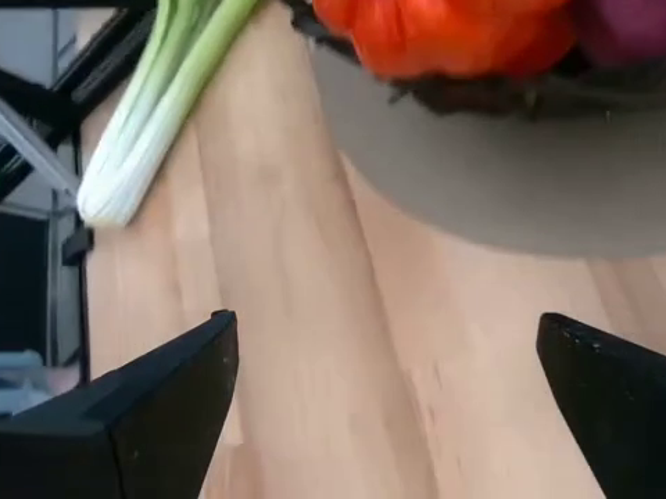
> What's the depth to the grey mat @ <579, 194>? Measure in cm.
22.2 cm
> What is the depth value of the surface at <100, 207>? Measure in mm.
429 mm
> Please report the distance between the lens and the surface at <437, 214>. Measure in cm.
26.6 cm
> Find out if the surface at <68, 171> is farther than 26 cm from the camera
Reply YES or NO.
YES
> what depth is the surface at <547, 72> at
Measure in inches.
5.6 in
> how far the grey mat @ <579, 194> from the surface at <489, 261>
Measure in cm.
5.7 cm
